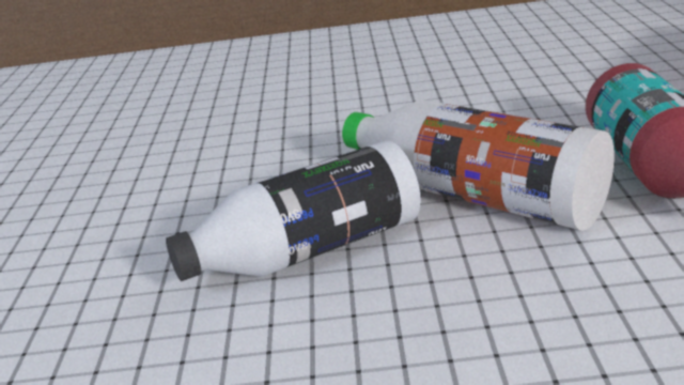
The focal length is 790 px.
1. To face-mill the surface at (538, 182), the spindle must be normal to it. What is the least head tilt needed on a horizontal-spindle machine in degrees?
16
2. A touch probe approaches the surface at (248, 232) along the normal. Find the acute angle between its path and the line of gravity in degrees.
62
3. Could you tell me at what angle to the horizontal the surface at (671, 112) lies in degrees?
12
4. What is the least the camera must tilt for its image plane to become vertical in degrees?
28
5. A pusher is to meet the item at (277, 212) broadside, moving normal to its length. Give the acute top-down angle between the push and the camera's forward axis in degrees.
27
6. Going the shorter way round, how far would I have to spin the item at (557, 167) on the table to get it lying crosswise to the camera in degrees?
39
